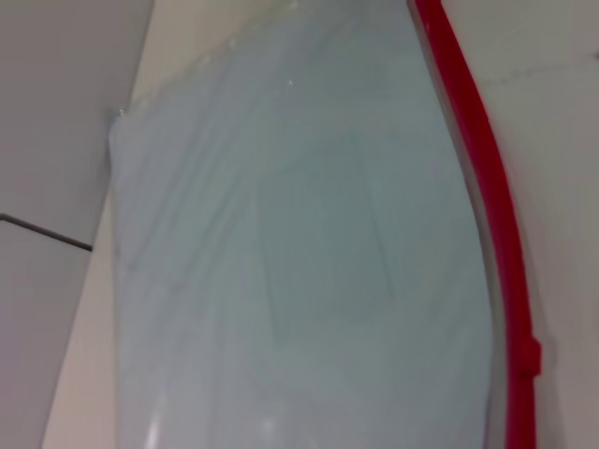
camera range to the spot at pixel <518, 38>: 23.8 cm
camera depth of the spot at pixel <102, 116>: 38.4 cm
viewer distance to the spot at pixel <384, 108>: 26.7 cm
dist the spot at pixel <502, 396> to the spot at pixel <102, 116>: 30.4 cm
